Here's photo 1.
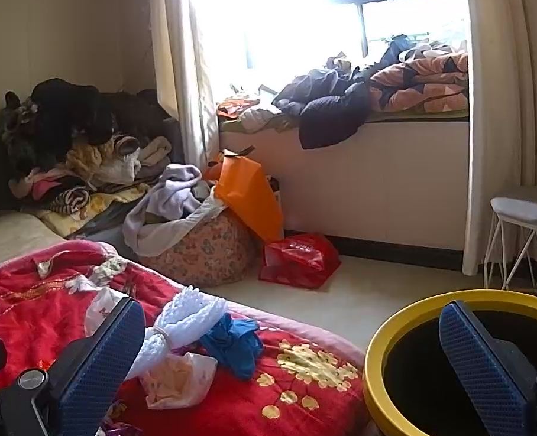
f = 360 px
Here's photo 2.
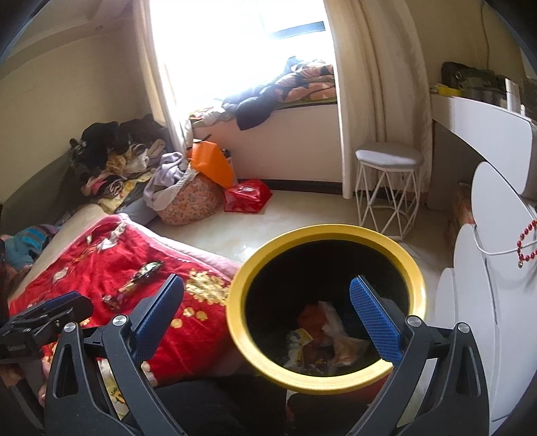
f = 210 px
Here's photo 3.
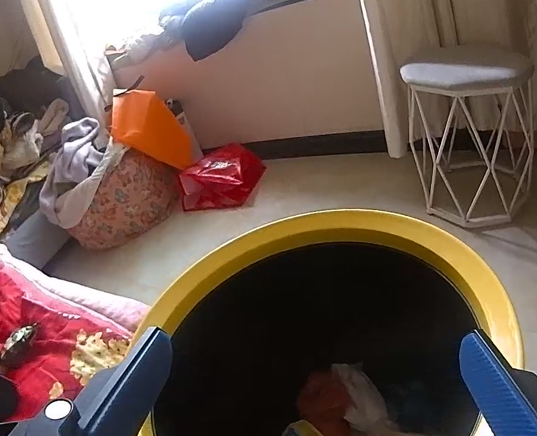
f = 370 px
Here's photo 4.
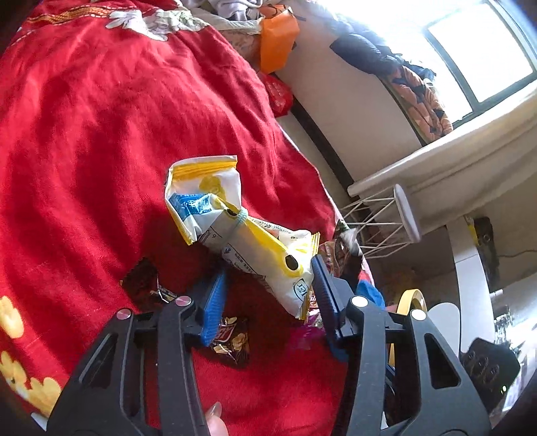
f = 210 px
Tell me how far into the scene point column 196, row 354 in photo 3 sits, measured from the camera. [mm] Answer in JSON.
{"value_mm": 290}

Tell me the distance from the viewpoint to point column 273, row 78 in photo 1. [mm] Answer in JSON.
{"value_mm": 2199}

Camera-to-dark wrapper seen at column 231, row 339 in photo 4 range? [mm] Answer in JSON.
{"value_mm": 93}

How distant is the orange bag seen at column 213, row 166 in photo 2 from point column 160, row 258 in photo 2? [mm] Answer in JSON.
{"value_mm": 1197}

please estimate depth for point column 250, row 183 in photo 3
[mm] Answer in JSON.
{"value_mm": 1505}

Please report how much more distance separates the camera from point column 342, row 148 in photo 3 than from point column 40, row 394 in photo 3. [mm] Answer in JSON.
{"value_mm": 1191}

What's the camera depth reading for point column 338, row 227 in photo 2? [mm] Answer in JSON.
{"value_mm": 340}

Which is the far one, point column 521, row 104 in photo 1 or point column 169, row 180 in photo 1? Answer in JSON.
{"value": "point column 169, row 180 in photo 1"}

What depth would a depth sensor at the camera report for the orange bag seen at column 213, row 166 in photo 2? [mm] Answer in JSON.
{"value_mm": 1471}

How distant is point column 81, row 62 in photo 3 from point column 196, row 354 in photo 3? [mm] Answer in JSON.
{"value_mm": 1801}

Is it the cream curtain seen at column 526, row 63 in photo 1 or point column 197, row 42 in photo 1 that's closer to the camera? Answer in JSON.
{"value": "cream curtain seen at column 526, row 63 in photo 1"}

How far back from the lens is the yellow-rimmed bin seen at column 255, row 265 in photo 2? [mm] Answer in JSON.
{"value_mm": 312}

